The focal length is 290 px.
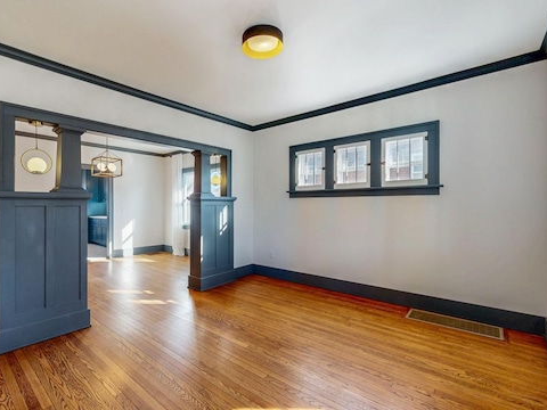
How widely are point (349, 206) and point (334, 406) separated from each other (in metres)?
2.65

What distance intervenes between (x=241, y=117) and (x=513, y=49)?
320cm

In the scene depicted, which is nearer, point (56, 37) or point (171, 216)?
point (56, 37)

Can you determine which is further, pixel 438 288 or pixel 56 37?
pixel 438 288

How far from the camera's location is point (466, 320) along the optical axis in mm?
3330

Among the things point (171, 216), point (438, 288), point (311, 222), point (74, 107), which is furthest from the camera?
point (171, 216)

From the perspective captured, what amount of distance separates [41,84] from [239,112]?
8.11 ft

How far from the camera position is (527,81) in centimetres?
305

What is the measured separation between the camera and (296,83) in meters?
3.41

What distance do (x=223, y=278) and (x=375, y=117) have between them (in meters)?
3.16

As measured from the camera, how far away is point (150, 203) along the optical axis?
7.31m

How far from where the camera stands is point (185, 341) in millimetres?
2639

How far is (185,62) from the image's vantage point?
8.99ft

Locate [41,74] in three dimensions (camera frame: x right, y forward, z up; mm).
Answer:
(-2195, 2539, 1233)

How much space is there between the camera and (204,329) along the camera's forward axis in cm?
290

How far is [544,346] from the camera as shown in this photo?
110 inches

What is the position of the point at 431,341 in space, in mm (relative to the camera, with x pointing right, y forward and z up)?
(1419, 2852, -1246)

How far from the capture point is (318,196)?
4430 millimetres

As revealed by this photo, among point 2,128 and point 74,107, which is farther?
point 74,107

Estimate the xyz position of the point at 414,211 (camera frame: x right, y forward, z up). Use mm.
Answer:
(1633, 3664, -74)

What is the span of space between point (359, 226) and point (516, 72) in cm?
219

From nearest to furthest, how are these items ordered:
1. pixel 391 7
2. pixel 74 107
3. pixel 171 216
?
pixel 391 7 → pixel 74 107 → pixel 171 216

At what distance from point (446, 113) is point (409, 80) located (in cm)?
54
